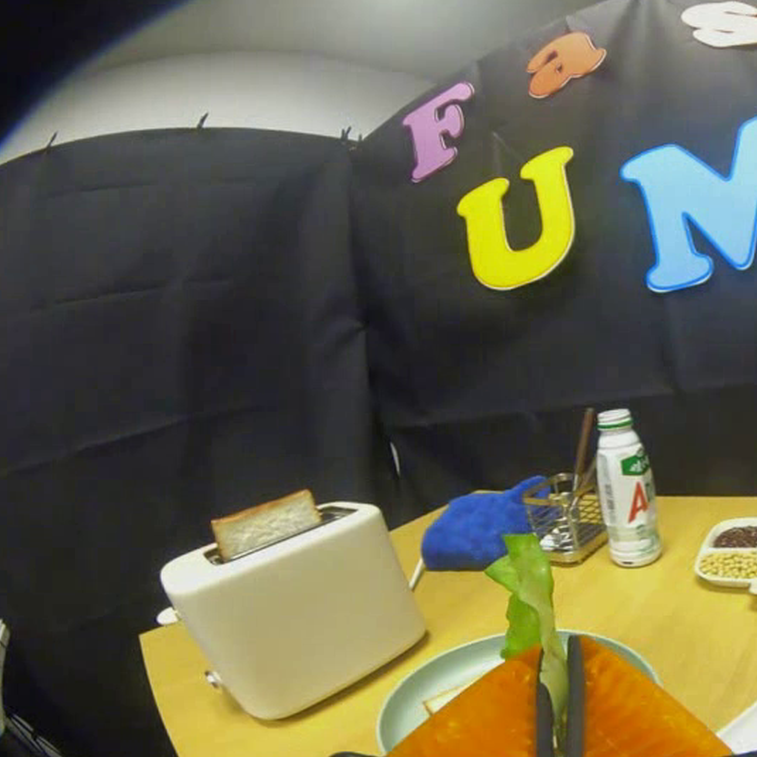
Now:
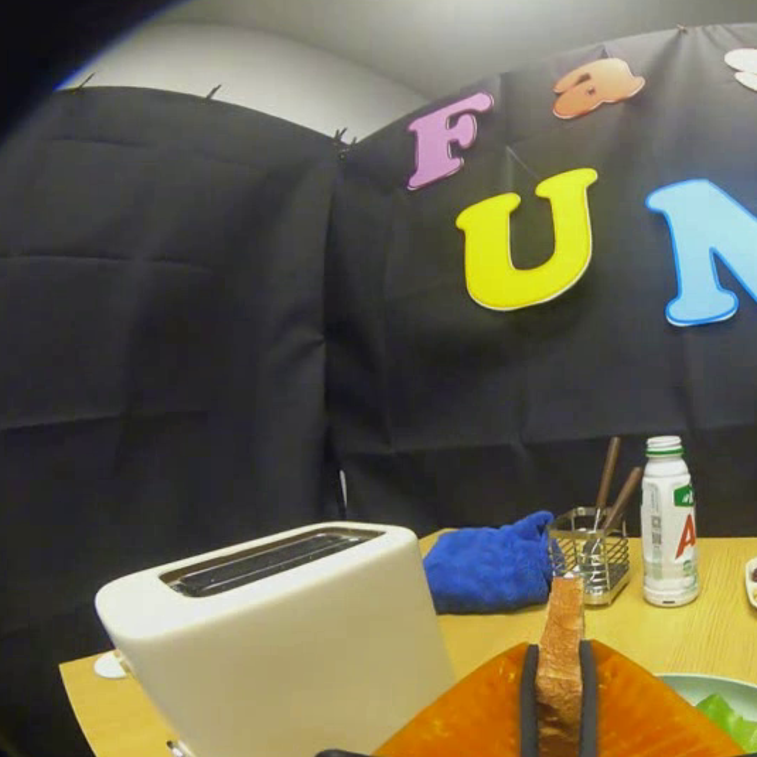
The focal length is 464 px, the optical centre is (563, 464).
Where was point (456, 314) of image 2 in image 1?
[466, 296]
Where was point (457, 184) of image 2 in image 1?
[454, 172]
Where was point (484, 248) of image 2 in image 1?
[483, 232]
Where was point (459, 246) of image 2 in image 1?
[462, 232]
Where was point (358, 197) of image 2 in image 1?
[371, 193]
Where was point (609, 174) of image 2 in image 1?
[584, 149]
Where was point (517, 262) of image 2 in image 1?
[512, 243]
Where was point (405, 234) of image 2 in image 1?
[415, 224]
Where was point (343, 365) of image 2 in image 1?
[378, 359]
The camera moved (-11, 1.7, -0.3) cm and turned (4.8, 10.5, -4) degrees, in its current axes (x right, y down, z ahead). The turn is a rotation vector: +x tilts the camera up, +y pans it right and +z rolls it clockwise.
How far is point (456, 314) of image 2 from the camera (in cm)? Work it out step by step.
In image 1: (466, 296)
Lens distortion: too large to triangulate
Depth ~ 85.7 cm
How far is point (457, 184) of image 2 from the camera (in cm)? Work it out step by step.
In image 1: (454, 172)
Lens distortion: too large to triangulate
Depth ~ 84.4 cm
